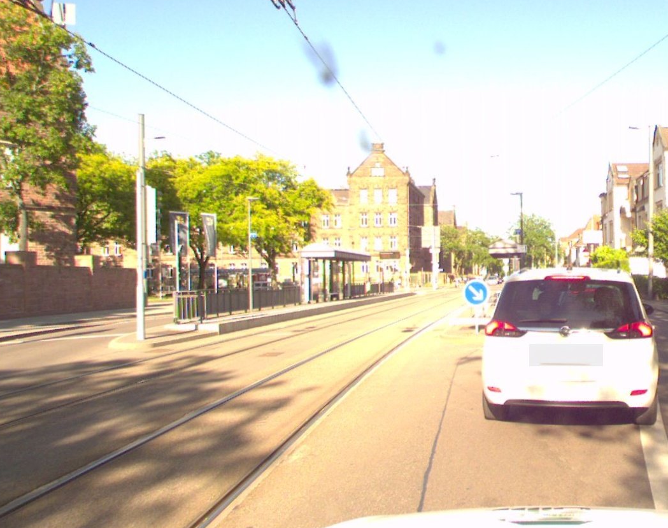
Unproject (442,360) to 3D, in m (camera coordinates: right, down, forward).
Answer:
(2.00, 1.74, 11.18)

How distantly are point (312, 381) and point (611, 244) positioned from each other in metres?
62.2

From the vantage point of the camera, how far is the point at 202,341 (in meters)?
17.8

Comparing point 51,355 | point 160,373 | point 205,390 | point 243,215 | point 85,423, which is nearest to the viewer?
point 85,423

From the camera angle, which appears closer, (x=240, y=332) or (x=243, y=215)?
(x=240, y=332)

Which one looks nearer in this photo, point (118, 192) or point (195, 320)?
point (195, 320)

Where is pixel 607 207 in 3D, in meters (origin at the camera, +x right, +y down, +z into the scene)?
(30.80, -6.40, 64.91)

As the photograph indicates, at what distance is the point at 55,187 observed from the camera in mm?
45086

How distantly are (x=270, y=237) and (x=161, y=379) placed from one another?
45.6 m

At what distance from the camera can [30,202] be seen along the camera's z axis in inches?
1736

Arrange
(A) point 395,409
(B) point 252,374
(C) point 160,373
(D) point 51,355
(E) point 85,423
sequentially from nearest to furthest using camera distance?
1. (A) point 395,409
2. (E) point 85,423
3. (B) point 252,374
4. (C) point 160,373
5. (D) point 51,355

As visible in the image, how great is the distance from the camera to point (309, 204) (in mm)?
60528

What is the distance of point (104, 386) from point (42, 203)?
3655 centimetres

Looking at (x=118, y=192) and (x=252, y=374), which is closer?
(x=252, y=374)

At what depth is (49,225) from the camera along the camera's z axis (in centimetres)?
4476

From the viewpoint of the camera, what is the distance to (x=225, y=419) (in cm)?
758

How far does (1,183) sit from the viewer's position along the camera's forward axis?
36.8m

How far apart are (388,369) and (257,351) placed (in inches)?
191

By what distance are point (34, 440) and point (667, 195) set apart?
1847 inches

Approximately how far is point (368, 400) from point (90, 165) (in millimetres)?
60138

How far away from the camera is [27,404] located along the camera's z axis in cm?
971

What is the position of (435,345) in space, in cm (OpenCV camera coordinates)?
(230, 178, 1369)

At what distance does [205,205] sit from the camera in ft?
197
